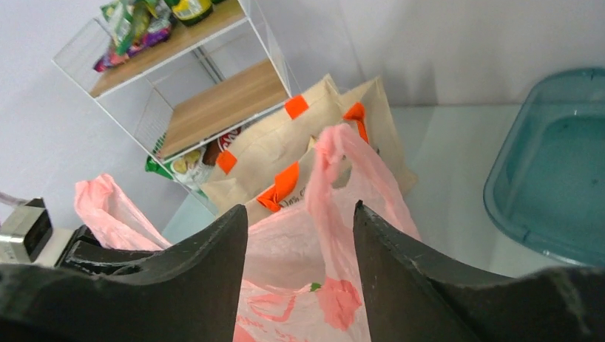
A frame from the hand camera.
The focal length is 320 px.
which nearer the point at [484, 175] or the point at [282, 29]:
the point at [484, 175]
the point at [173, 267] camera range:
7.5 cm
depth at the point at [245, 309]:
36.6 cm
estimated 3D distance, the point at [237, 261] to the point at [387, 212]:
18.0 cm
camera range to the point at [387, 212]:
27.2 cm
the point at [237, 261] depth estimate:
12.1 cm
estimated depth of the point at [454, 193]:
60.0 cm
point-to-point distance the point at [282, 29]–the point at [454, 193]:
56.0 cm
